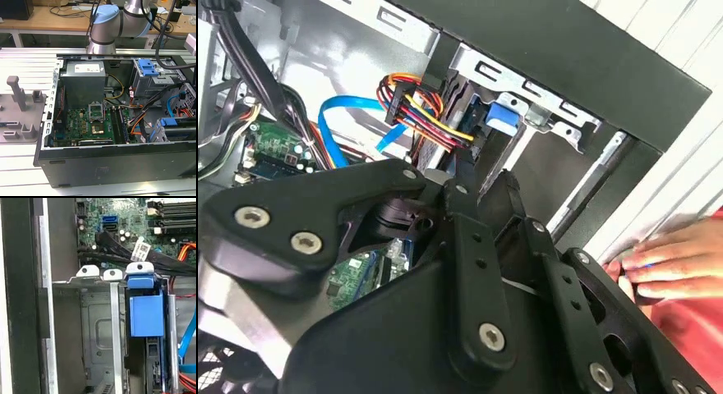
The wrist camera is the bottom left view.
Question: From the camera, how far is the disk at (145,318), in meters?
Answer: 0.184 meters

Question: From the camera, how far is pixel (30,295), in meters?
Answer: 0.182 meters

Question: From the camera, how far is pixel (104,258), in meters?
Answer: 0.281 meters

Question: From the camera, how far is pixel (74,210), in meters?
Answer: 0.323 meters

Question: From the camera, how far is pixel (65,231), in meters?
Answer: 0.286 meters

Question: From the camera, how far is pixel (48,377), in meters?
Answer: 0.187 meters

